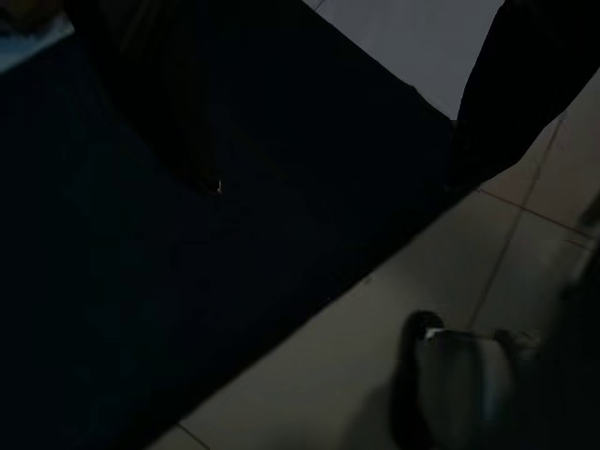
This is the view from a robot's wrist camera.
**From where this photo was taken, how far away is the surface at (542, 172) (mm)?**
650

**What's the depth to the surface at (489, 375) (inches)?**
9.2

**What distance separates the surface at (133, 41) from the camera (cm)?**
5.9

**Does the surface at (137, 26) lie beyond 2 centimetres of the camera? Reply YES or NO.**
YES

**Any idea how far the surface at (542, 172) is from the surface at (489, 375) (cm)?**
55.1

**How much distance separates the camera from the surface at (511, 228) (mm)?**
608

